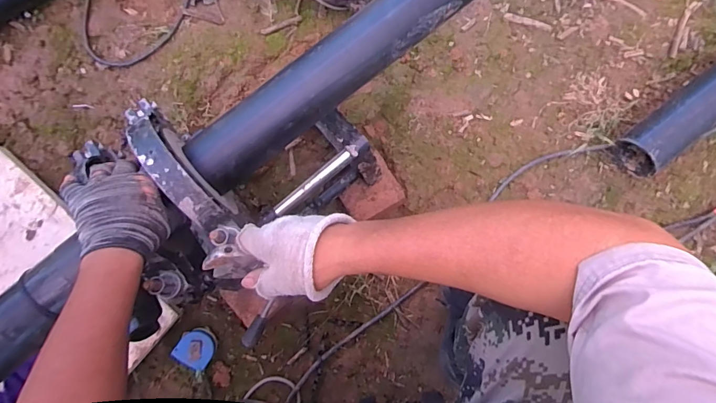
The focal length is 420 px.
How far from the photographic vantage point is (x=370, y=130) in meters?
0.87

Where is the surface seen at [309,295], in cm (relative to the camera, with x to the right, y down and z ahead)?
(-4.7, 9.2, 41.0)

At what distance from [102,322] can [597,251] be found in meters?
0.44

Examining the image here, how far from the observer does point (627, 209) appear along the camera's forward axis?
0.86 meters

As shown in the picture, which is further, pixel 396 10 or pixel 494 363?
pixel 396 10

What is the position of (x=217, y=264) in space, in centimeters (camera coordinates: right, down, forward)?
(-15.2, 6.7, 44.9)

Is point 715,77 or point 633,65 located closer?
point 715,77

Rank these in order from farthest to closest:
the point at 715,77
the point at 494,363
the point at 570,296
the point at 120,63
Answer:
the point at 120,63 → the point at 715,77 → the point at 494,363 → the point at 570,296

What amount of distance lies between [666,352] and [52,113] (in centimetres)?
102.5

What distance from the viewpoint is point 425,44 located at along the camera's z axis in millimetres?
884

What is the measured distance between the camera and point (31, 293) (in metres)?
0.56

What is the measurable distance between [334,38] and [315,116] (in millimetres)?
114

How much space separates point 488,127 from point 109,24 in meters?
0.81

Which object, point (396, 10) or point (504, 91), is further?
point (504, 91)

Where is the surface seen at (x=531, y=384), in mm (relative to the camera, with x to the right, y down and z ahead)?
(158, 166, 380)

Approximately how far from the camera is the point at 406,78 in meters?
0.87

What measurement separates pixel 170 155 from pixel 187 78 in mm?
420

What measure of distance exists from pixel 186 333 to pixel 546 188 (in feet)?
2.51

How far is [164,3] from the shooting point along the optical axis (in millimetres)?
885

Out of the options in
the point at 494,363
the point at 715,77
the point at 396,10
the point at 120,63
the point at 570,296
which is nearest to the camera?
the point at 570,296

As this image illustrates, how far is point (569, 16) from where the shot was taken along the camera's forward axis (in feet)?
2.91

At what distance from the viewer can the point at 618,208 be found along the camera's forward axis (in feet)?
2.80

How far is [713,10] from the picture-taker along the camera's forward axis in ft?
2.85
